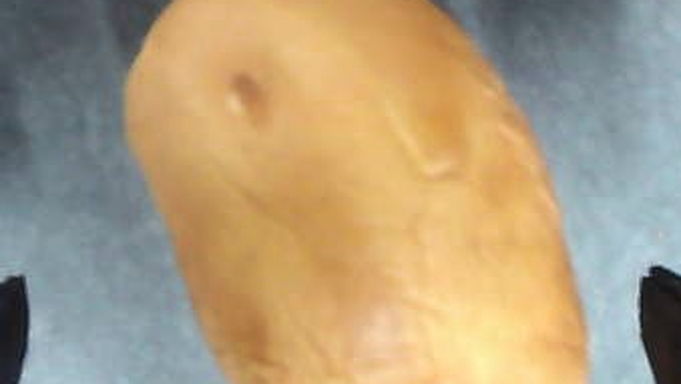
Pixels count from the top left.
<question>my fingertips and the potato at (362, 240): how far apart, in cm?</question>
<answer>About 2.1 cm.</answer>
